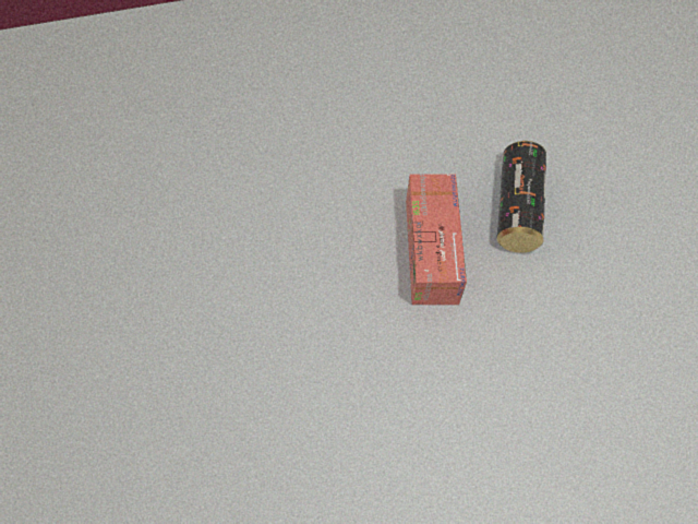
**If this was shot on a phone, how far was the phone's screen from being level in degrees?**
29°

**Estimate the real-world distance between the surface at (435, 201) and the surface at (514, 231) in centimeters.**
9.5 cm

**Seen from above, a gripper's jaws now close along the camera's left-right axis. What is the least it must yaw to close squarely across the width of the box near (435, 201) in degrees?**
0°

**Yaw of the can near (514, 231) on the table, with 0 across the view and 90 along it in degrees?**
80°

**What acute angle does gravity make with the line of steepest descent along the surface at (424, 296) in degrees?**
0°

